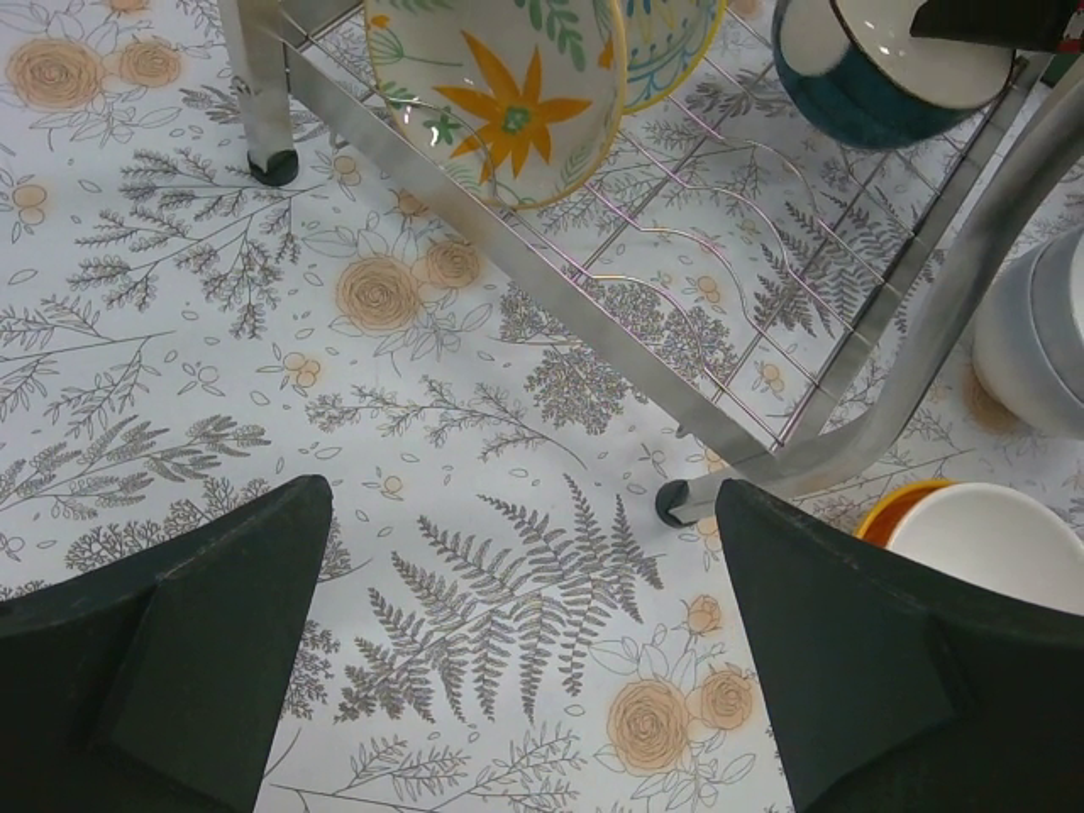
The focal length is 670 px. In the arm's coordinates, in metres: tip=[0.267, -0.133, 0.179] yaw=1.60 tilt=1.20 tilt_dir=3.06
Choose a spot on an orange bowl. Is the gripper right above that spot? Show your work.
Orange bowl: pixel (893, 507)
Going straight down, the gripper lands at: (429, 557)
Error right in the picture ≈ 0.202 m
Error up in the picture ≈ 0.024 m
Picture right, in the arm's axes = (cos(yaw), sin(yaw)) = (cos(1.60), sin(1.60)) = (-0.029, 1.000)
Picture up, in the arm's axes = (-sin(yaw), cos(yaw)) = (-1.000, -0.029)
Move = error right * picture right + error up * picture up = 0.202 * (-0.029, 1.000) + 0.024 * (-1.000, -0.029) = (-0.030, 0.201) m
Target = tip + move = (0.267, -0.133) + (-0.030, 0.201) = (0.237, 0.068) m
Length of the move = sqrt((-0.030)^2 + 0.201^2) = 0.203 m
Lined up (within 0.02 m)? 0.203 >= 0.02, so no
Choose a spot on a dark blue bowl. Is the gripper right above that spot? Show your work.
Dark blue bowl: pixel (849, 100)
Going straight down, the gripper lands at: (429, 557)
Error right in the picture ≈ 0.167 m
Error up in the picture ≈ 0.200 m
Picture right, in the arm's axes = (cos(yaw), sin(yaw)) = (cos(1.60), sin(1.60)) = (-0.029, 1.000)
Picture up, in the arm's axes = (-sin(yaw), cos(yaw)) = (-1.000, -0.029)
Move = error right * picture right + error up * picture up = 0.167 * (-0.029, 1.000) + 0.200 * (-1.000, -0.029) = (-0.205, 0.161) m
Target = tip + move = (0.267, -0.133) + (-0.205, 0.161) = (0.062, 0.028) m
Length of the move = sqrt((-0.205)^2 + 0.161^2) = 0.261 m
Lined up (within 0.02 m)? 0.261 >= 0.02, so no
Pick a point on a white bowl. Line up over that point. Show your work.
White bowl: pixel (984, 534)
Going straight down, the gripper lands at: (429, 557)
Error right in the picture ≈ 0.257 m
Error up in the picture ≈ 0.015 m
Picture right, in the arm's axes = (cos(yaw), sin(yaw)) = (cos(1.60), sin(1.60)) = (-0.029, 1.000)
Picture up, in the arm's axes = (-sin(yaw), cos(yaw)) = (-1.000, -0.029)
Move = error right * picture right + error up * picture up = 0.257 * (-0.029, 1.000) + 0.015 * (-1.000, -0.029) = (-0.022, 0.257) m
Target = tip + move = (0.267, -0.133) + (-0.022, 0.257) = (0.245, 0.124) m
Length of the move = sqrt((-0.022)^2 + 0.257^2) = 0.258 m
Lined up before the move (within 0.02 m)? 0.258 >= 0.02, so no
